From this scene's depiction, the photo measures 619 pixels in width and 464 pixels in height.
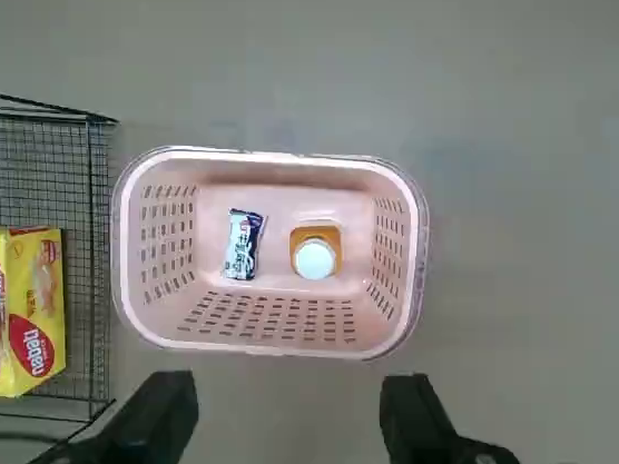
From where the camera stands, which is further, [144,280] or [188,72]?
[188,72]

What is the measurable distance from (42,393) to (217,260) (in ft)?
1.060

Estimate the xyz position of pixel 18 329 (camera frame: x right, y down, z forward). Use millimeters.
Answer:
(-356, 120, 527)

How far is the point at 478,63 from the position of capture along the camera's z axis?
1.793 feet

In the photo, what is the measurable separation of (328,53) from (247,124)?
13.7cm

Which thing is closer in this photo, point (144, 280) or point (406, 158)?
point (144, 280)

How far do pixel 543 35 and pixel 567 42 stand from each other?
31 mm

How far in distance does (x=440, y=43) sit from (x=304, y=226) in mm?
289

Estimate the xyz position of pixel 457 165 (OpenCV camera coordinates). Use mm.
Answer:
(193, -87, 561)

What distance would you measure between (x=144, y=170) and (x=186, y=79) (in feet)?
0.694

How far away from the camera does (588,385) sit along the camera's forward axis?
1.912 ft

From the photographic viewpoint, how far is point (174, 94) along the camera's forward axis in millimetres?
568

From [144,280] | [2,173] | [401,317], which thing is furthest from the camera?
[2,173]

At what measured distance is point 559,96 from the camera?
0.546 meters

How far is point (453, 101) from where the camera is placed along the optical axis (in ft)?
1.814

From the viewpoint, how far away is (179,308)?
1.619 ft

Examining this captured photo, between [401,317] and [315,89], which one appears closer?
[401,317]

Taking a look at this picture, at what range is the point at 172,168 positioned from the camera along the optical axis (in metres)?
0.443

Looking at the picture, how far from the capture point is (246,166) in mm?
484

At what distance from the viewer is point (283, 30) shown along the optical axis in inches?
21.79

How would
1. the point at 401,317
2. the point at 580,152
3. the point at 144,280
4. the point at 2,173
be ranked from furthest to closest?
the point at 2,173, the point at 580,152, the point at 144,280, the point at 401,317

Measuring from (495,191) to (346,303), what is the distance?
0.245m

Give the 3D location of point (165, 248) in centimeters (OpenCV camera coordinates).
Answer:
(-16.5, 1.9, 49.6)
